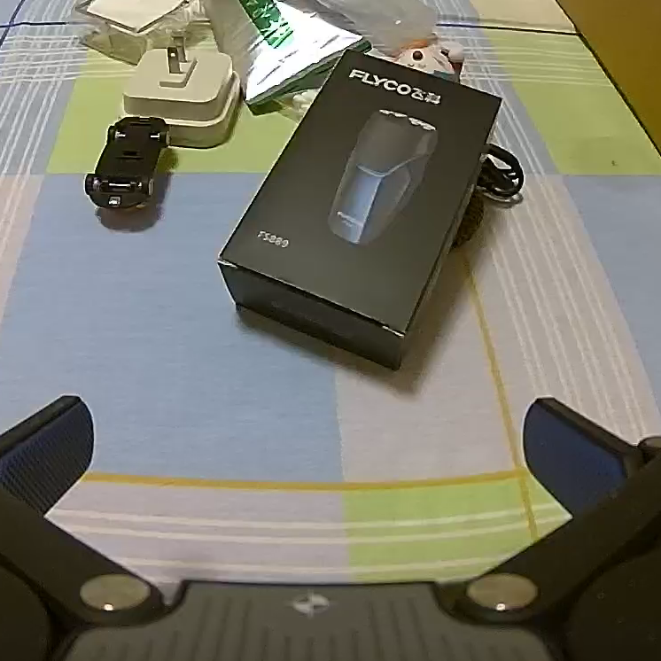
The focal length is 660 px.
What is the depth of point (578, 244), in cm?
33.0
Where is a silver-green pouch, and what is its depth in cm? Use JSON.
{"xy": [270, 22], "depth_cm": 40.3}
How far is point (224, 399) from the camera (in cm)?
26.1
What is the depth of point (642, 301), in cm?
30.6
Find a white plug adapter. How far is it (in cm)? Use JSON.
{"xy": [181, 95], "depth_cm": 35.2}
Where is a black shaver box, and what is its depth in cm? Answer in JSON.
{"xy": [361, 207], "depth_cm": 26.2}
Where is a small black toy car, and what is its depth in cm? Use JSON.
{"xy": [128, 169], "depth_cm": 32.1}
